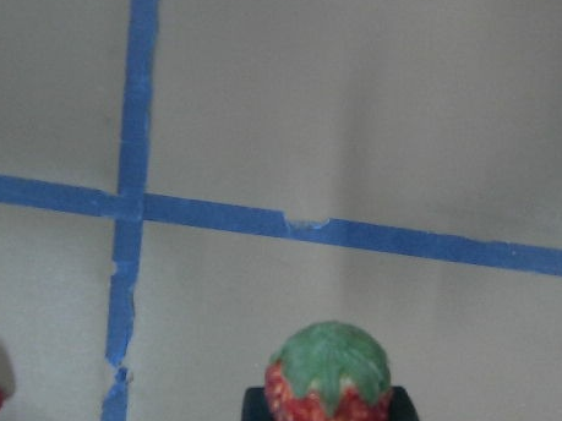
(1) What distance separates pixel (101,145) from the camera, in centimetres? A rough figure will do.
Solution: I'd estimate 19 centimetres.
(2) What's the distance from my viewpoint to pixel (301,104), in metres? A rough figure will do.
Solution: About 0.19 metres.
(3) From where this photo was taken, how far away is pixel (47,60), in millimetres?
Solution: 189 millimetres.
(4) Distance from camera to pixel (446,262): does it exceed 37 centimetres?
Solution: no
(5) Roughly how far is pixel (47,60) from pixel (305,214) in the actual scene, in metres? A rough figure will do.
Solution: About 0.10 metres, straight-line.
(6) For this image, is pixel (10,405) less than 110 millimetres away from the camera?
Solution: no
